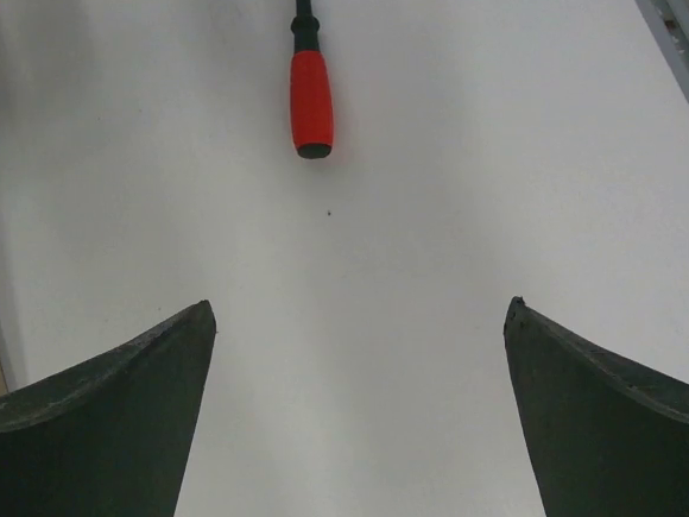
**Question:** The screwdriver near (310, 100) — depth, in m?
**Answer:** 0.269 meters, roughly.

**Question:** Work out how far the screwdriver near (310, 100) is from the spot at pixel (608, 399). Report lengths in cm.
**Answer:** Around 22.1 centimeters.

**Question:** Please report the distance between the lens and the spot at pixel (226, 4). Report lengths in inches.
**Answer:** It's roughly 12.3 inches from the lens.

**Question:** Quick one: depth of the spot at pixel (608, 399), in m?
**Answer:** Roughly 0.086 meters from the viewpoint.

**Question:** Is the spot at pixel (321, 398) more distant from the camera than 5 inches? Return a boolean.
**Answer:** true

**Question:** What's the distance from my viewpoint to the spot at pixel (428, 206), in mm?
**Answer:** It's roughly 279 millimeters from the lens.

